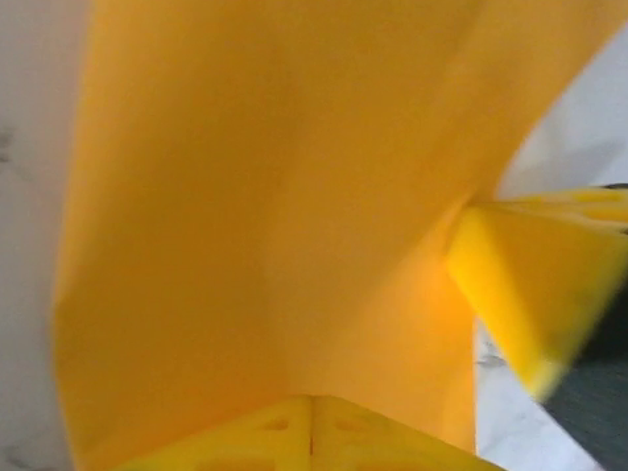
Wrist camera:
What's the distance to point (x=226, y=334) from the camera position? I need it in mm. About 84 millimetres from the camera.
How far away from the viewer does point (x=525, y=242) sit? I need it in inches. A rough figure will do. About 4 inches.
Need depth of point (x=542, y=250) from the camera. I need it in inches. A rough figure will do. It's roughly 4 inches from the lens.
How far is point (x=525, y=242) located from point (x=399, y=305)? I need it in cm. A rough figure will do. 3 centimetres or so.
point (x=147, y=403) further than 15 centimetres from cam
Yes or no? no
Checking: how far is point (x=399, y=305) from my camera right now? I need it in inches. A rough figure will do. Point (x=399, y=305) sits about 4 inches away.
